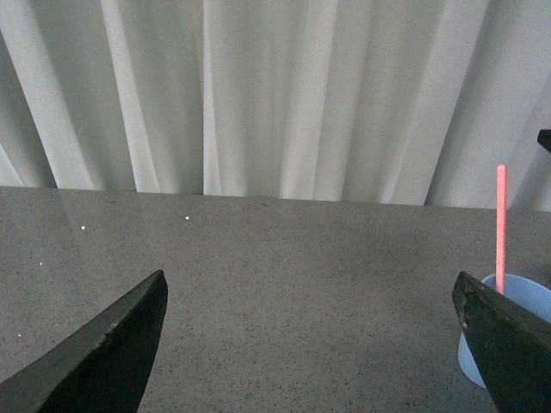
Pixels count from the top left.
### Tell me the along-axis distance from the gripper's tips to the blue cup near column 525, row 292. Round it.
~18 centimetres

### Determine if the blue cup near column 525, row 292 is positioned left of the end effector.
nope

